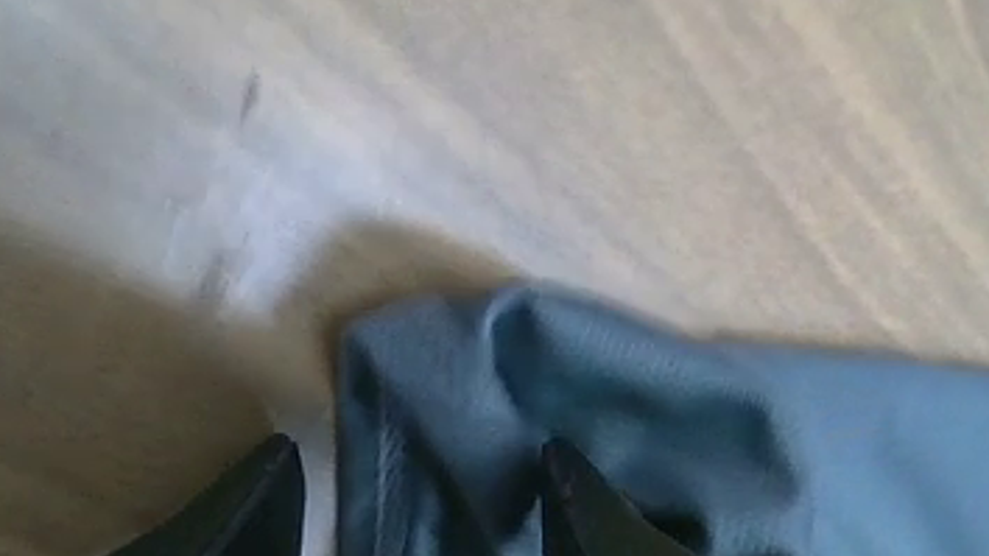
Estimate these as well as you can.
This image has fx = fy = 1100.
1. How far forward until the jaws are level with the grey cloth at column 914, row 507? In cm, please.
3.5 cm
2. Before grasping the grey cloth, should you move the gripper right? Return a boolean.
true
